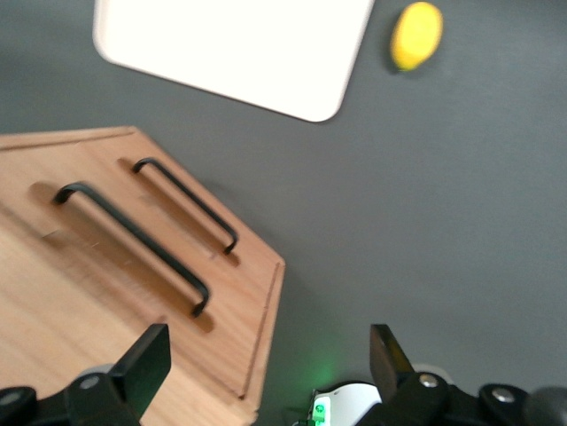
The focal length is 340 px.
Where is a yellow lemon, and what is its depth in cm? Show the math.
Position in the image: (418, 30)
Opposite edges: (394, 29), (438, 44)
Size in pixels = √((438 − 394)² + (44 − 29)²) = 46 px
Physical size ≈ 6.1 cm
Distance from the camera = focal length × physical size ÷ size in pixels = 340 × 6.1 ÷ 46 = 45.1 cm
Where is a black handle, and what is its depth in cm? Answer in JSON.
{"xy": [81, 186], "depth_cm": 29.9}
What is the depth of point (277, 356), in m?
0.671
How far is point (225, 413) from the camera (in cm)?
28.2
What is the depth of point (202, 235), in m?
0.452
